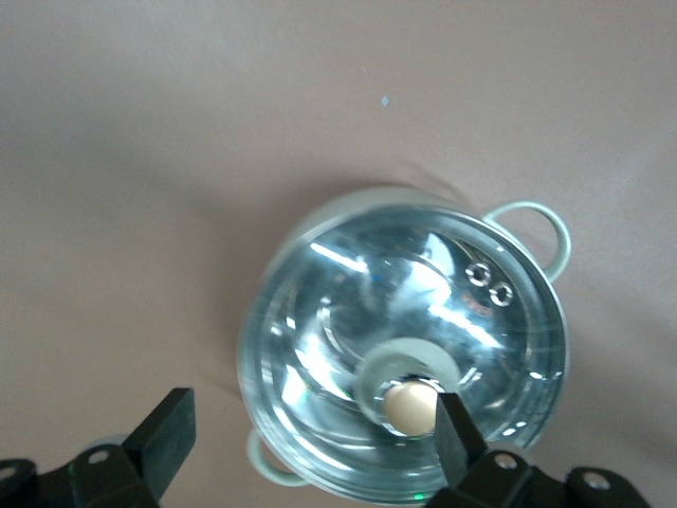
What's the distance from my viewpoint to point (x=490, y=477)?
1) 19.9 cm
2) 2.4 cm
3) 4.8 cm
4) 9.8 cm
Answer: 4)
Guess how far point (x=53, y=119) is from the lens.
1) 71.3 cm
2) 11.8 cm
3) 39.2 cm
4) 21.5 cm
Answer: 3)
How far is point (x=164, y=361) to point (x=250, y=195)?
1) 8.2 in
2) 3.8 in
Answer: 1)
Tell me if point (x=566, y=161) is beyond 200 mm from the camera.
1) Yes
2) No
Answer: 1)
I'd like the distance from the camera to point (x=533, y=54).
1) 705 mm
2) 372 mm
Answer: 2)
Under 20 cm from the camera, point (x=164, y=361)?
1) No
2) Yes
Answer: 1)
